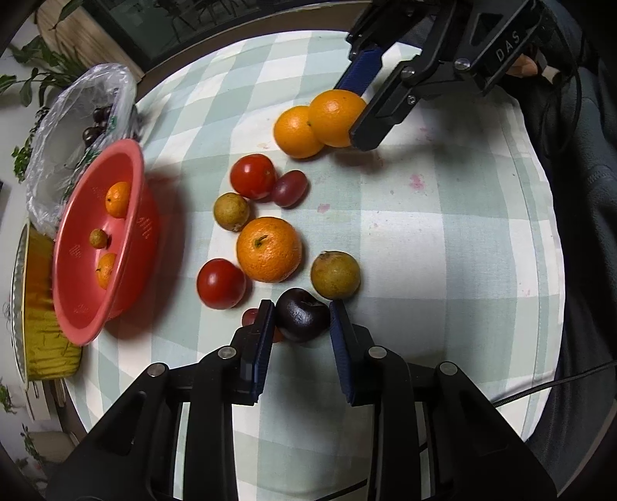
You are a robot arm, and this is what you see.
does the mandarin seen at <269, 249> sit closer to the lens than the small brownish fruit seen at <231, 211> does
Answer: yes
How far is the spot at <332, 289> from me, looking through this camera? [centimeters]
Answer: about 11.9cm
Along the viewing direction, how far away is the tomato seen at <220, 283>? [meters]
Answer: about 0.131m
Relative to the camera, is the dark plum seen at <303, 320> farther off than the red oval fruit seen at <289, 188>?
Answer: no
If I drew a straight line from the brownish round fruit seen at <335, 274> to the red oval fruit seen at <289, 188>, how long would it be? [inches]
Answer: about 2.6in
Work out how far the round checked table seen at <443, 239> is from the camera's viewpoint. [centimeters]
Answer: about 12.8cm
